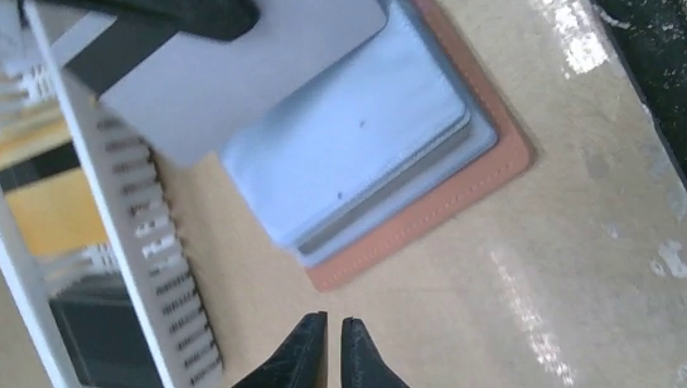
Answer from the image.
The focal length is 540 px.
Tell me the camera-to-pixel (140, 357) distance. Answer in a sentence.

From the lens, pixel (140, 357) is about 259 millimetres away.

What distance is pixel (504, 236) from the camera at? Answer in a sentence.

From the lens, pixel (504, 236) is about 183 millimetres away.

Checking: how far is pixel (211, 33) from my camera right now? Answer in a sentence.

Pixel (211, 33) appears at a camera distance of 156 millimetres.

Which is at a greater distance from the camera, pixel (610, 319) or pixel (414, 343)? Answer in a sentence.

Depth comparison of pixel (610, 319) and pixel (414, 343): the farther is pixel (414, 343).

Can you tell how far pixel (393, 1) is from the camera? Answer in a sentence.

The range from the camera to pixel (393, 1) is 170 millimetres.

